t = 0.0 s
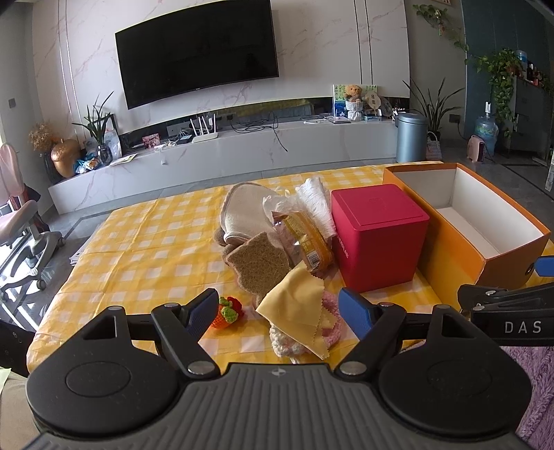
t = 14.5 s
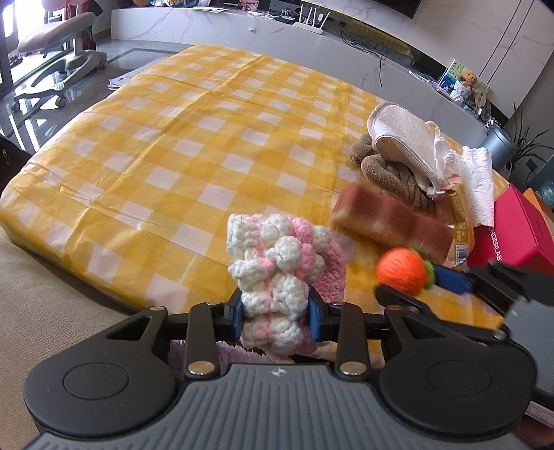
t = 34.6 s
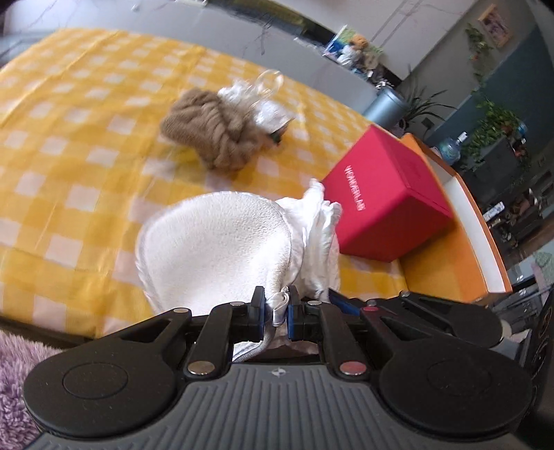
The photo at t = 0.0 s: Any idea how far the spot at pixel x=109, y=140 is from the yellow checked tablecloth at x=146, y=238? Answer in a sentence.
Between the spot at pixel x=109, y=140 and the yellow checked tablecloth at x=146, y=238, the distance is 1856mm.
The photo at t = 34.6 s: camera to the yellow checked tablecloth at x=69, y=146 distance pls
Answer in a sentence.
Seen from the camera, the yellow checked tablecloth at x=69, y=146 lies at a depth of 192mm.
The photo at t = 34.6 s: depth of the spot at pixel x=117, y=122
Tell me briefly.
The depth at the spot at pixel x=117, y=122 is 239mm.
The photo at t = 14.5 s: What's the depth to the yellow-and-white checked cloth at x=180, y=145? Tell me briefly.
The yellow-and-white checked cloth at x=180, y=145 sits 279mm from the camera.
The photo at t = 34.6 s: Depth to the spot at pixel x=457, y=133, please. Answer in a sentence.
From where the picture was taken, the spot at pixel x=457, y=133 is about 2209mm away.
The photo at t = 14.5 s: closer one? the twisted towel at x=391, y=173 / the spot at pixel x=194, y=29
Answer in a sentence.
Between the spot at pixel x=194, y=29 and the twisted towel at x=391, y=173, the nearer to the camera turns out to be the twisted towel at x=391, y=173.
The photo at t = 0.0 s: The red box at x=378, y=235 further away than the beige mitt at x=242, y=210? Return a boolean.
false
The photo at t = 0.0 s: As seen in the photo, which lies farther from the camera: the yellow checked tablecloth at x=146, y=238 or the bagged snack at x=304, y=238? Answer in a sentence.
Given the yellow checked tablecloth at x=146, y=238 and the bagged snack at x=304, y=238, the farther one from the lens is the yellow checked tablecloth.
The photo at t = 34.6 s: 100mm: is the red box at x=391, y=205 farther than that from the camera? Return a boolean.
true
